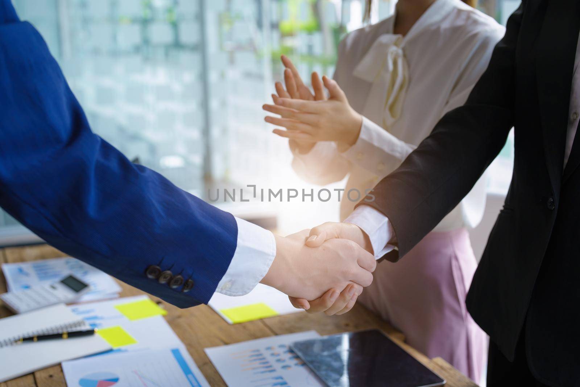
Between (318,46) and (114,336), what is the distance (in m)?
2.70

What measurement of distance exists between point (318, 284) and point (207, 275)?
0.95 ft

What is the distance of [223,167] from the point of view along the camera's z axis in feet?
11.5

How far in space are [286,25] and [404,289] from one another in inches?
96.7

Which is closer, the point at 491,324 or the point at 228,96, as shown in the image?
the point at 491,324

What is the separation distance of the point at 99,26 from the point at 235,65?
2.75ft

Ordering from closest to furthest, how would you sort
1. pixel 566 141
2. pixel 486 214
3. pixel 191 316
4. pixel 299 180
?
1. pixel 566 141
2. pixel 191 316
3. pixel 486 214
4. pixel 299 180

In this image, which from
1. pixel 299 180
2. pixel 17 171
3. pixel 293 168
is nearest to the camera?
pixel 17 171

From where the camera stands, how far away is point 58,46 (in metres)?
2.95

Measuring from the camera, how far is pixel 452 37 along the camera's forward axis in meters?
1.42

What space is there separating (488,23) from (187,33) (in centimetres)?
229

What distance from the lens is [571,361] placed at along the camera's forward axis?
2.97ft

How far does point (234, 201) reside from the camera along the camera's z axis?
3305mm

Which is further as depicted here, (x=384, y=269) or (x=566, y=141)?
(x=384, y=269)

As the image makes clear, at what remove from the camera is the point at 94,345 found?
1.17 metres

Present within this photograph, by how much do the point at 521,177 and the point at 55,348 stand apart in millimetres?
1004

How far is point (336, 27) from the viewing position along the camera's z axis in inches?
138

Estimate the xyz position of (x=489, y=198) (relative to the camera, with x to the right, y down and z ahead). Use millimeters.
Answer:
(777, 20, 2131)

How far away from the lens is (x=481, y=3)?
8.73 feet

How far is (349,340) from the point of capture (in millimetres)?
1214

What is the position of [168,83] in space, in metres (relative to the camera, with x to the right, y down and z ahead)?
(-0.73, -0.66, 3.29)

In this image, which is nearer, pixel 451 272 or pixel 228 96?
pixel 451 272

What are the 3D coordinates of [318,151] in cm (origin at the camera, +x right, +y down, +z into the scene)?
(8, -12, 154)
